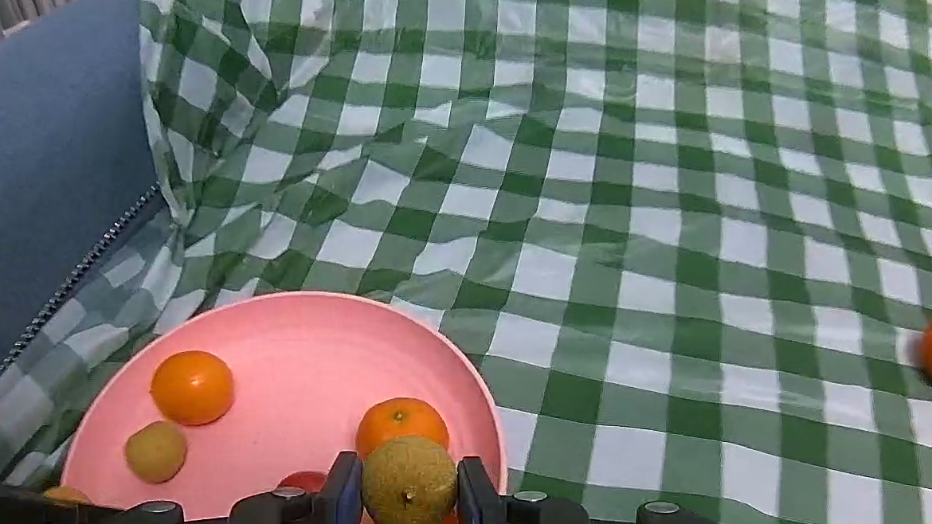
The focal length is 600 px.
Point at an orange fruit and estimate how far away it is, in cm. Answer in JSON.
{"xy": [193, 391], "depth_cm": 26.5}
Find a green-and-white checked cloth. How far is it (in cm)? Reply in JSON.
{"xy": [676, 99], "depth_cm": 43.9}
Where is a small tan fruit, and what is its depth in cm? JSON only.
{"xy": [410, 473], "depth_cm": 12.9}
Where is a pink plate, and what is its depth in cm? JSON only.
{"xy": [308, 358], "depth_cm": 29.6}
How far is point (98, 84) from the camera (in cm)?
32.4
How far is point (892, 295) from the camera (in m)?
0.291
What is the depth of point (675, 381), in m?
0.276
